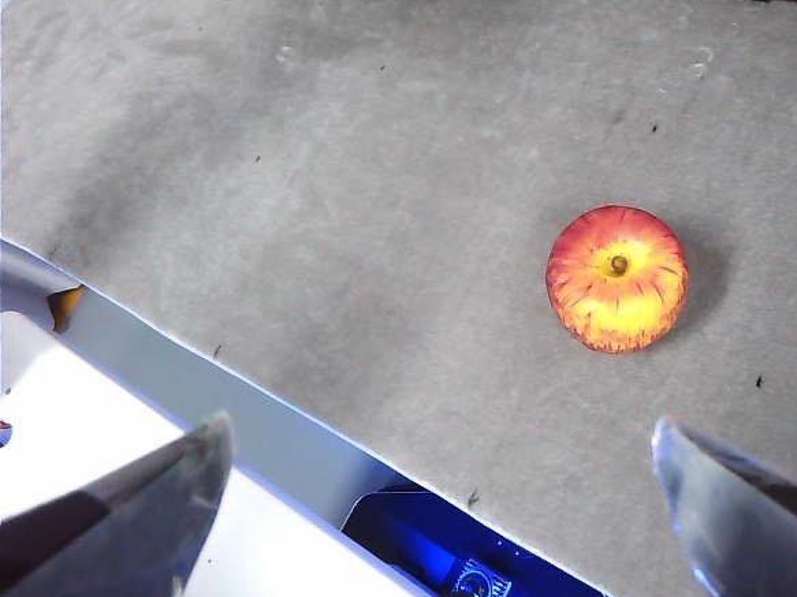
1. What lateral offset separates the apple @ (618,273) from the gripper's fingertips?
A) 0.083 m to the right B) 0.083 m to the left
A) 0.083 m to the right
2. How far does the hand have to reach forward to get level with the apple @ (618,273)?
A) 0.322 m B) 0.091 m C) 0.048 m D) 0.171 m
D) 0.171 m
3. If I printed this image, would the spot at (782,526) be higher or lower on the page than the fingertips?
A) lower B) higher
A) lower
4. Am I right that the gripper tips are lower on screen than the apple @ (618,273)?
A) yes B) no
A) yes
